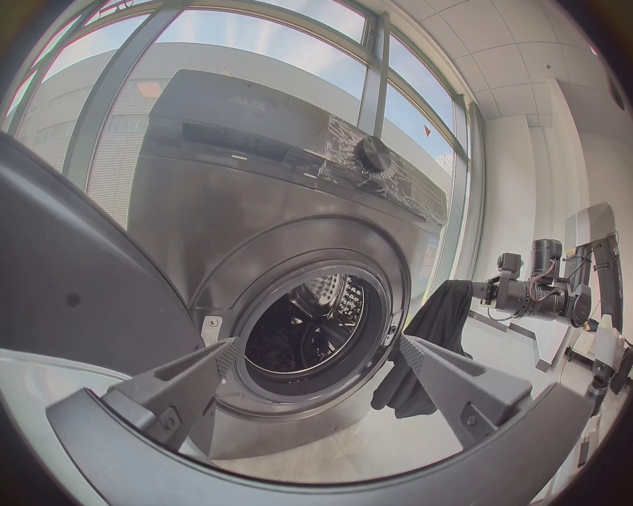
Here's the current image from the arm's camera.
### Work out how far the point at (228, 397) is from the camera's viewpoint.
The camera is 22.7 cm from the point at (228, 397).

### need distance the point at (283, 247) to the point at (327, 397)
Close to 37.8 cm.

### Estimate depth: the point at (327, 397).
Around 33.2 cm.

